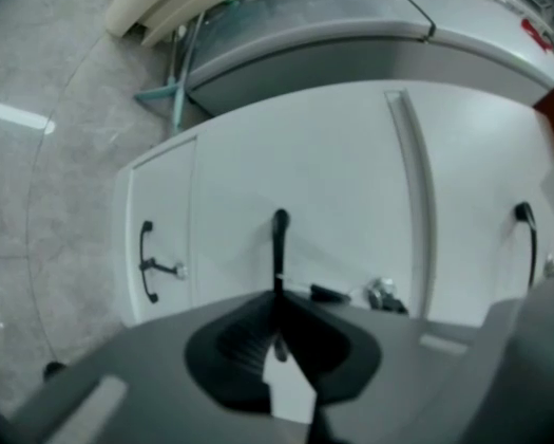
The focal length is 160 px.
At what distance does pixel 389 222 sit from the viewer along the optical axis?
8.7 centimetres

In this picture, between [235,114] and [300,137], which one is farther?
[235,114]

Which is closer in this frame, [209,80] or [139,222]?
[139,222]

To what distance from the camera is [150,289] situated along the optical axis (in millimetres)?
176

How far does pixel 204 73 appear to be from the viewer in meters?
0.280

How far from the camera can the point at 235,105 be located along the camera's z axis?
0.417 m

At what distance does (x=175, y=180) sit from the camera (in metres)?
0.159

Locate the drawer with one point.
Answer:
[338, 174]

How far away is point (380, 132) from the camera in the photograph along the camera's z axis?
8.6cm

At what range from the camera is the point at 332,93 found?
0.097 meters

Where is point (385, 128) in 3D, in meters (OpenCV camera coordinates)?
(0.072, -0.061, 0.084)

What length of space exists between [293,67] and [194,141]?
33.8cm

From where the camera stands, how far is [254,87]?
1.143ft

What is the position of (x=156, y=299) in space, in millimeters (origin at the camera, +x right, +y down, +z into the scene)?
(-159, 105, 171)

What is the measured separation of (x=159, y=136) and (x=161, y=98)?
97mm

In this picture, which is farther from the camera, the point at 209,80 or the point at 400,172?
the point at 209,80

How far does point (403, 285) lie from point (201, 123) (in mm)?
592

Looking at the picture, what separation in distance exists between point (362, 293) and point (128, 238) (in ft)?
1.032
